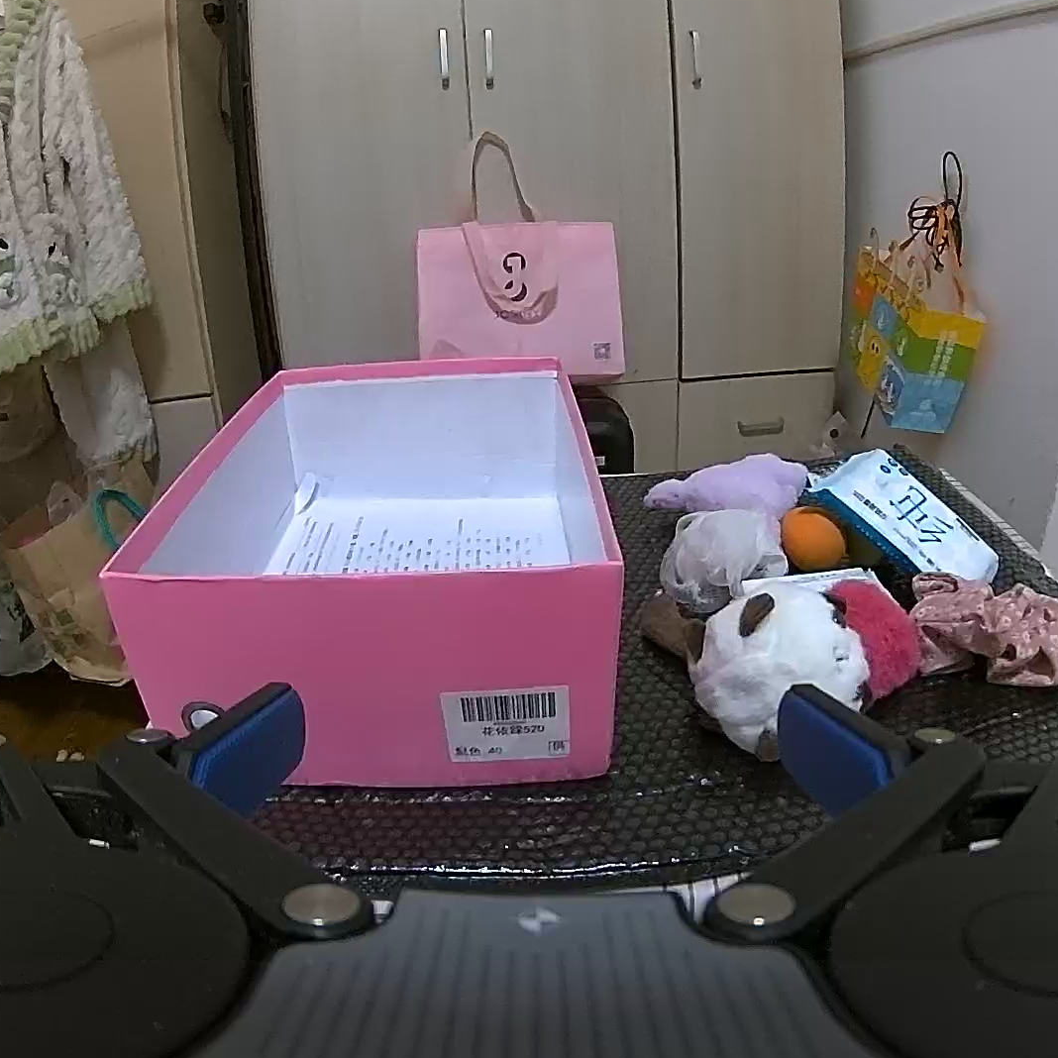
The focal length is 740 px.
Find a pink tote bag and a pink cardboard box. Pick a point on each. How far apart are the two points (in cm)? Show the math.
Pink tote bag: pixel (532, 287), depth ≈ 111.0 cm
Pink cardboard box: pixel (394, 543), depth ≈ 50.2 cm
Offset across the image ≈ 38.6 cm
Depth offset = 111.0 - 50.2 = 60.8 cm
Distance = sqrt(offset across the image^2 + depth offset^2) = sqrt(38.6^2 + 60.8^2) = 72.0 cm
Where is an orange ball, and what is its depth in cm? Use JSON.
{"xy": [812, 538], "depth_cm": 43.8}
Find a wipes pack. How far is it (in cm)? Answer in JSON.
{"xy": [873, 493], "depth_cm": 42.2}
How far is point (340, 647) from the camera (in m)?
0.272
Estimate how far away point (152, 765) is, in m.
0.083
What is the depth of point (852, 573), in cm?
41.3
